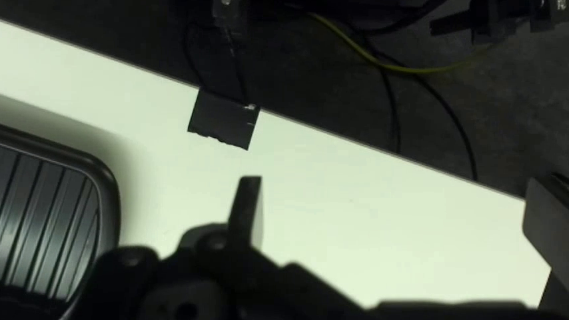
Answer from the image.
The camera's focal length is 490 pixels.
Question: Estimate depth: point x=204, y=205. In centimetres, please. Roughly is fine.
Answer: 41 cm.

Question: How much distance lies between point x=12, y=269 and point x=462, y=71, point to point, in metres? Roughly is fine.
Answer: 1.08 m.

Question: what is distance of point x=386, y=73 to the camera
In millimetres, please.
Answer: 1197 mm.

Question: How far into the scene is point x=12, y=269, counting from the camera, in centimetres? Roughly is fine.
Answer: 41 cm.

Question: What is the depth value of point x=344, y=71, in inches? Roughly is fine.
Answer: 47 in.

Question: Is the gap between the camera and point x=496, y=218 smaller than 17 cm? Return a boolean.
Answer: False

